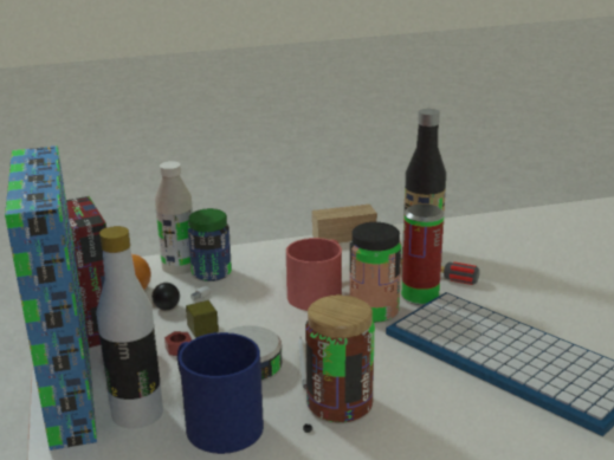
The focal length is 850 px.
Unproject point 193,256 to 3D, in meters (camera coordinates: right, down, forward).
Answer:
(-0.167, 0.038, 1.244)

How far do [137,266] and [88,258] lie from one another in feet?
0.501

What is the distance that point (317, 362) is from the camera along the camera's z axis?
3.025ft

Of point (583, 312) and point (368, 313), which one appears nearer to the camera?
point (368, 313)

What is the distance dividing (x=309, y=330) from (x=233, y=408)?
11.8cm

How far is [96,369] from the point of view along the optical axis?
1052 mm

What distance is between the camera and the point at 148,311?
0.905 m

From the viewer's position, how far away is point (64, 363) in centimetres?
87.2

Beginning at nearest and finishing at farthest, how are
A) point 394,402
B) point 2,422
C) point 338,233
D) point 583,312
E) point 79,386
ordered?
point 79,386
point 394,402
point 583,312
point 338,233
point 2,422

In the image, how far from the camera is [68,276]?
0.834 m

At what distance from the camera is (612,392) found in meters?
0.972

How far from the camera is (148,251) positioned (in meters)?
2.905

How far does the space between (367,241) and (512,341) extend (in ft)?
0.720

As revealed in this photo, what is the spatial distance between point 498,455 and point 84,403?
17.45 inches

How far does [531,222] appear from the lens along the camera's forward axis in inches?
56.19

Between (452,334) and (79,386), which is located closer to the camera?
(79,386)

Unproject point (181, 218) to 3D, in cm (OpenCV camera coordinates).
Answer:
(-18.4, -1.7, 124.3)

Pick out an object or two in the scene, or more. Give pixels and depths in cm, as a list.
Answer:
- screwdriver (460, 272): 122.9 cm
- jar (340, 358): 90.9 cm
- box (51, 295): 83.7 cm
- block (341, 221): 135.4 cm
